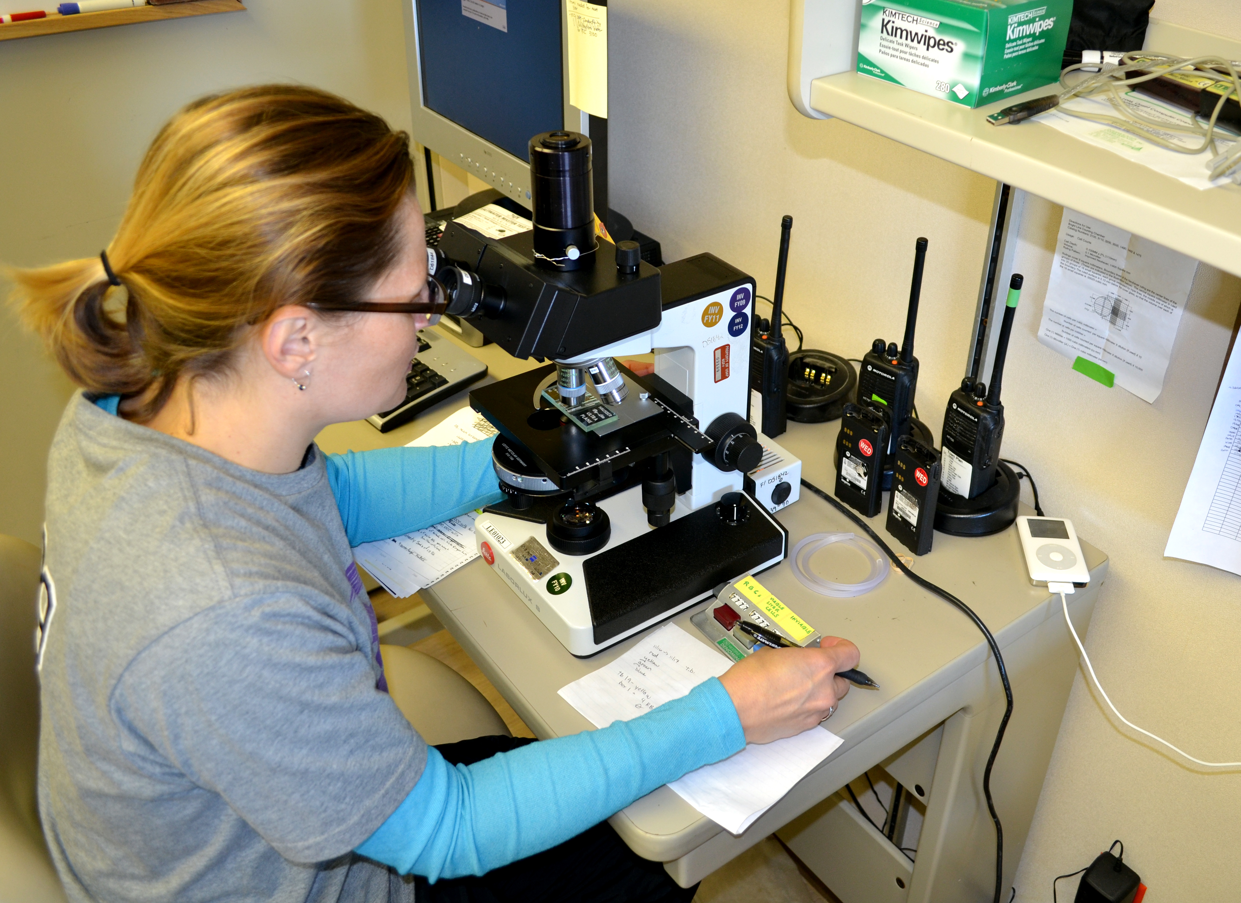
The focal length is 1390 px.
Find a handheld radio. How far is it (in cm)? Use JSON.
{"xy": [978, 420], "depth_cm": 130.7}
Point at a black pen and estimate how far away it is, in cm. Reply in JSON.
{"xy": [786, 644], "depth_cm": 122.7}
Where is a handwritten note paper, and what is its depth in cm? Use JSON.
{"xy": [674, 681], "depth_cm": 122.0}
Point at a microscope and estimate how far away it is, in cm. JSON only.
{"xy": [603, 422], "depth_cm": 125.7}
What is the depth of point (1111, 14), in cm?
114.5
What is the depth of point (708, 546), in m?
1.307
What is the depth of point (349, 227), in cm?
103.8
